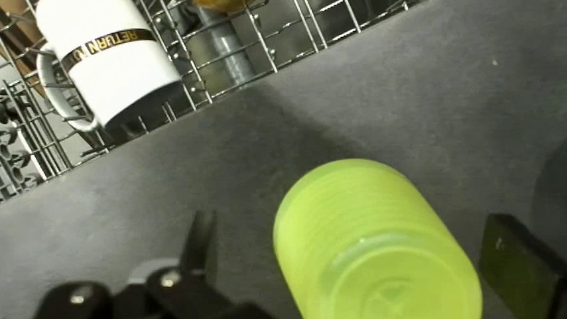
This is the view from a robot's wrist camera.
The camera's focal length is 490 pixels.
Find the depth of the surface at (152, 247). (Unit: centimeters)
~23.7 cm
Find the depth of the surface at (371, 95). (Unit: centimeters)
~23.2 cm
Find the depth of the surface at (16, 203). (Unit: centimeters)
~23.3 cm
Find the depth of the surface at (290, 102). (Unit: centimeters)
~23.1 cm
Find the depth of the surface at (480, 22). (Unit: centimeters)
~22.9 cm
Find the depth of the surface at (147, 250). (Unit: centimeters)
~23.8 cm
